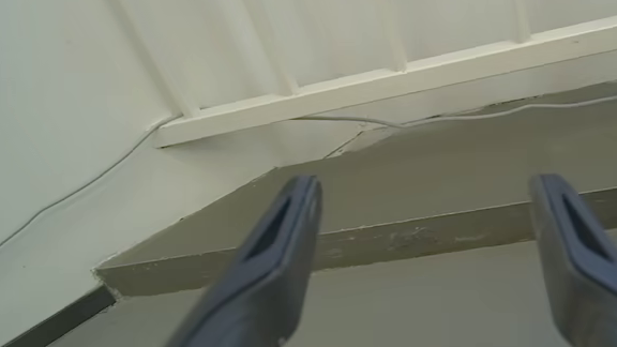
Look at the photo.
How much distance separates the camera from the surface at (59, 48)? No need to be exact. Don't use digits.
Eight hundred seventy-six millimetres
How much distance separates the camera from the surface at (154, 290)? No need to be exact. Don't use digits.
One thousand millimetres
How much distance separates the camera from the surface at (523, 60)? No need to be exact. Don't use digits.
Seven hundred thirteen millimetres
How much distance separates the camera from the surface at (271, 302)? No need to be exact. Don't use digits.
Eighty-four millimetres
